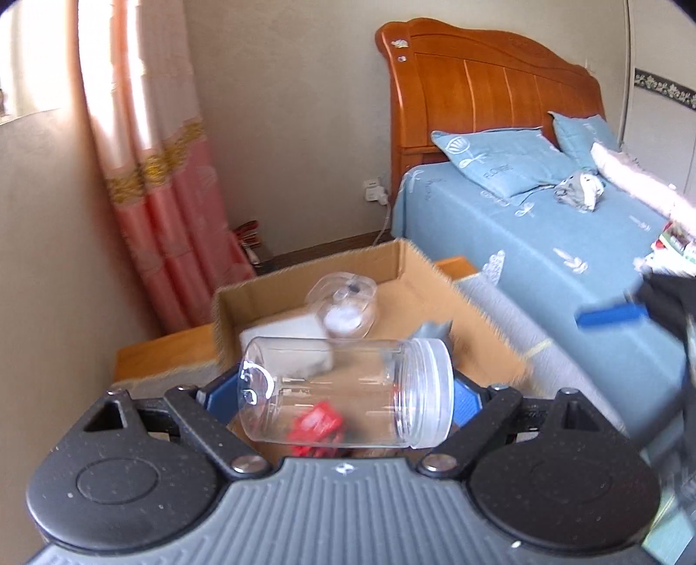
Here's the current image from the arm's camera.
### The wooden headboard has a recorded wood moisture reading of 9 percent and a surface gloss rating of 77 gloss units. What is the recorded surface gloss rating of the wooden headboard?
77 gloss units

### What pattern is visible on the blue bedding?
White floral or leaf pattern

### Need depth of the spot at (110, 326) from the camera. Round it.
About 41 centimetres from the camera.

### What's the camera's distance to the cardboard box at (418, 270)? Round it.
Looks like 40 centimetres.

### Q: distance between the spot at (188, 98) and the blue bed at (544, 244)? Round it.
My estimate is 103 centimetres.

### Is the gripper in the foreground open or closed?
The gripper is partly open, with its jaws closed onto an object between them.

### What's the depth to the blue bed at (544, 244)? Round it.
Somewhere near 74 centimetres.

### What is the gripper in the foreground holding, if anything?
A clear, empty jar

